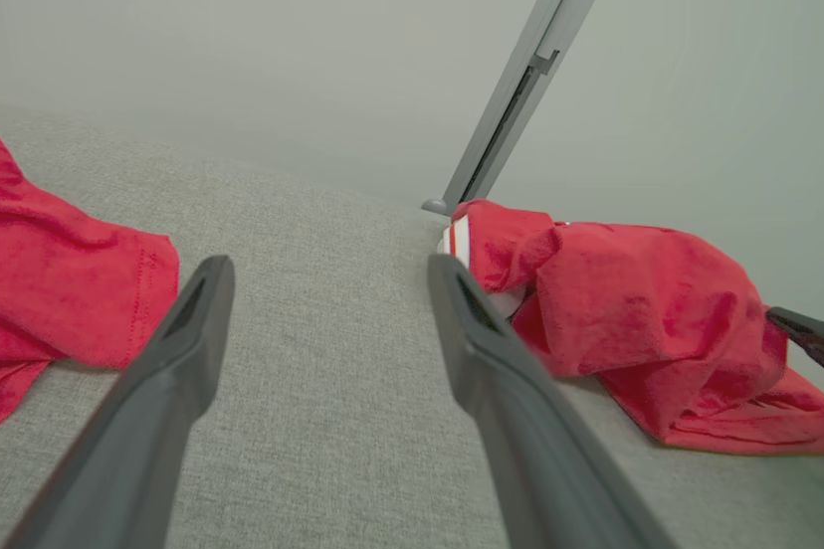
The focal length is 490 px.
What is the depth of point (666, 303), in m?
0.263
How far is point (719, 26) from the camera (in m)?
0.638
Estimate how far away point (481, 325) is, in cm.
8.6
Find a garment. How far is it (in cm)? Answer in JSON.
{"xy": [650, 322], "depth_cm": 24.7}
